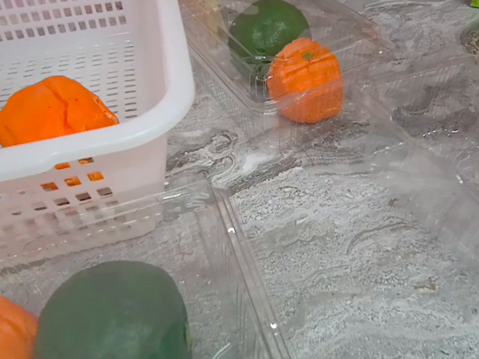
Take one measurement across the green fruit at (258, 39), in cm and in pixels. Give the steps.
Real size ≈ 6.9 cm
Edge pixels: (236, 63), (293, 5)
Apparent size = √((293 − 236)² + (63 − 5)²) = 81 px
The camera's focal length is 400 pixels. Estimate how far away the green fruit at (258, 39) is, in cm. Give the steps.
Depth = focal length × real size ÷ apparent size = 400 × 6.9 ÷ 81 = 34.1 cm
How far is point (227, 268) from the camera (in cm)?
24.6
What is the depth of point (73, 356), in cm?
14.5
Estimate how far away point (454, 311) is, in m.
0.23
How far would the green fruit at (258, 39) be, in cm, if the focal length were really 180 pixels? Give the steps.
Depth = focal length × real size ÷ apparent size = 180 × 6.9 ÷ 81 = 15.3 cm
